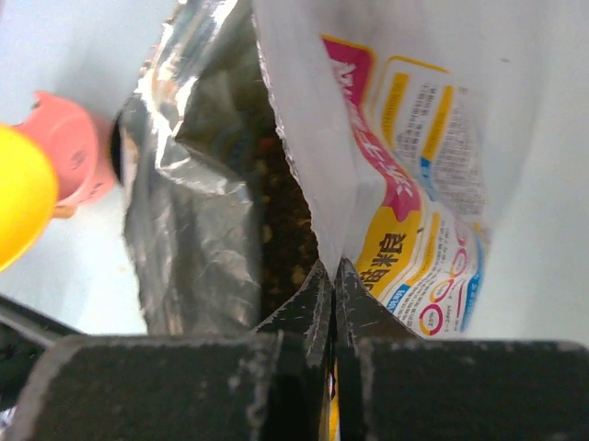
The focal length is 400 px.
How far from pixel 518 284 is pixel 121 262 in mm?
460

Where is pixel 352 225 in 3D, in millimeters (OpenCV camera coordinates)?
(23, 2, 154)

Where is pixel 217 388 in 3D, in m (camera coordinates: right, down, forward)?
(-0.006, 0.014, 0.033)

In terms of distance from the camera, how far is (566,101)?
345 mm

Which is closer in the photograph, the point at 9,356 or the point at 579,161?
the point at 579,161

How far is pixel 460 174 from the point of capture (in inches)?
14.61

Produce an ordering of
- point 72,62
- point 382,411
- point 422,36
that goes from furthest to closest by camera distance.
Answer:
1. point 72,62
2. point 422,36
3. point 382,411

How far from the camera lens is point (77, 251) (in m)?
0.552

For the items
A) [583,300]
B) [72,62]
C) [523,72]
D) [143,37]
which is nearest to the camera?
[583,300]

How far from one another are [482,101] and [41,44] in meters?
0.605

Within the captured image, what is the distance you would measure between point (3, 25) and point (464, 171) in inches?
27.36

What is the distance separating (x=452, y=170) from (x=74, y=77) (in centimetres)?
51.9

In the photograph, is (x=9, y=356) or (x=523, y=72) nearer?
(x=523, y=72)

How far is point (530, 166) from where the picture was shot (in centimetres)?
35.3

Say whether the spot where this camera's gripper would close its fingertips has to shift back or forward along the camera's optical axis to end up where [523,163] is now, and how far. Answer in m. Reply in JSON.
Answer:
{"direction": "forward", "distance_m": 0.207}

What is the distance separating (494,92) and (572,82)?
0.069 meters

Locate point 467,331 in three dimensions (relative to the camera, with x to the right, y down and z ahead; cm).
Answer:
(16.5, 10.6, 36.1)

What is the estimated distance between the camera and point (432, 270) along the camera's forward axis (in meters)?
0.230

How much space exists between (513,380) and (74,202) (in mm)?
558

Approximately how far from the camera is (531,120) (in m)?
0.355

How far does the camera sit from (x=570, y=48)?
1.136 feet

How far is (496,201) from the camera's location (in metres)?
0.363

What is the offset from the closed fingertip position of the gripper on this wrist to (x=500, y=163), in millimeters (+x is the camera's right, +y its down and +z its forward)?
(184, -73, 215)

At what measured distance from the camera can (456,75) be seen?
1.260ft

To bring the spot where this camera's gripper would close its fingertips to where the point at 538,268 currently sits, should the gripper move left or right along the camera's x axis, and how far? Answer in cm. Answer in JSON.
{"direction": "right", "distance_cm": 21.2}

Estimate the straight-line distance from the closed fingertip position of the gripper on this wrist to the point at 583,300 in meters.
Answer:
0.310

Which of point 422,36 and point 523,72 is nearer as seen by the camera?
point 523,72
